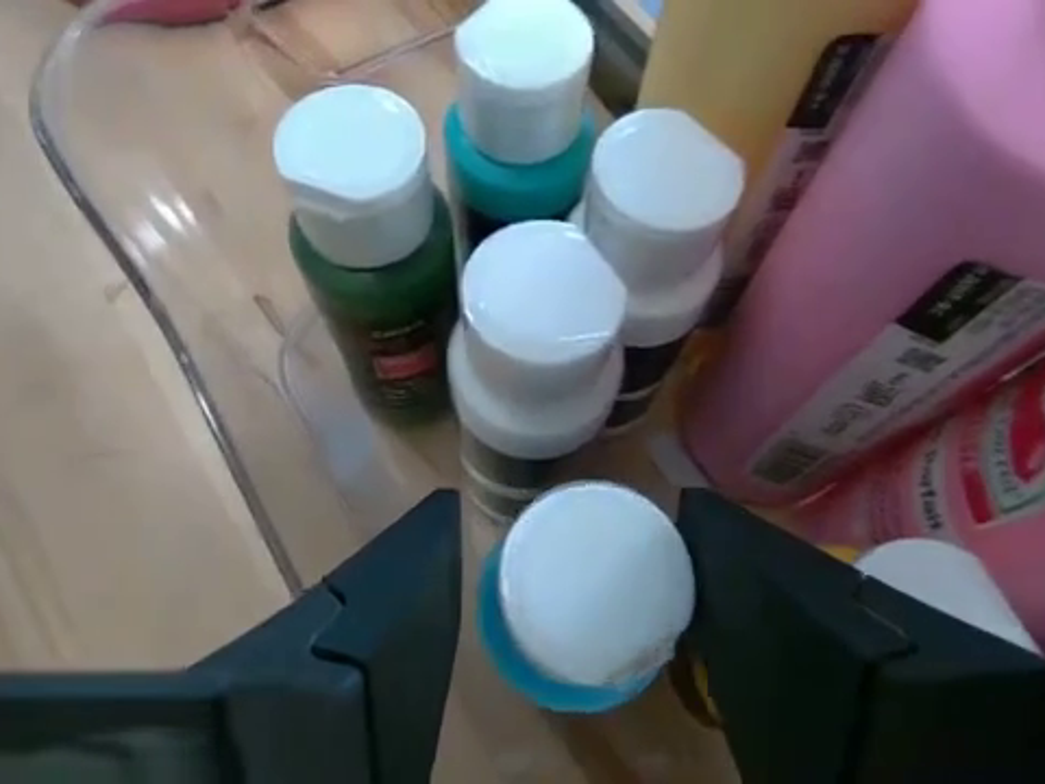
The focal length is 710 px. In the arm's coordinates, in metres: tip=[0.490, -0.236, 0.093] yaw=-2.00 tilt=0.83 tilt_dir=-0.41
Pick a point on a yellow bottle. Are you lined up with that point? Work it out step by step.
Yellow bottle: pixel (763, 64)
Going straight down, the gripper lands at: (581, 511)
Offset right in the image ≈ 0.031 m
Offset up in the image ≈ 0.068 m
Image right, in the arm's axes = (cos(yaw), sin(yaw)) = (cos(-2.00), sin(-2.00)) = (-0.416, -0.909)
Image up, in the arm's axes = (-sin(yaw), cos(yaw)) = (0.909, -0.416)
Move = offset right × image right + offset up × image up = 0.031 × (-0.416, -0.909) + 0.068 × (0.909, -0.416) = (0.049, -0.056) m
Target = tip + move = (0.490, -0.236) + (0.049, -0.056) = (0.539, -0.292) m
Length of the move = √(0.049² + (-0.056)²) = 0.074 m
Lined up (within 0.02 m)? 0.074 ≥ 0.02, so no
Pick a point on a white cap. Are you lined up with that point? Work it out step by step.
White cap: pixel (351, 131)
Going straight down, the gripper lands at: (581, 511)
Offset right in the image ≈ -0.038 m
Offset up in the image ≈ 0.065 m
Image right, in the arm's axes = (cos(yaw), sin(yaw)) = (cos(-2.00), sin(-2.00)) = (-0.416, -0.909)
Image up, in the arm's axes = (-sin(yaw), cos(yaw)) = (0.909, -0.416)
Move = offset right × image right + offset up × image up = -0.038 × (-0.416, -0.909) + 0.065 × (0.909, -0.416) = (0.075, 0.008) m
Target = tip + move = (0.490, -0.236) + (0.075, 0.008) = (0.565, -0.228) m
Length of the move = √(0.075² + 0.008²) = 0.075 m
Lined up (within 0.02 m)? 0.075 ≥ 0.02, so no
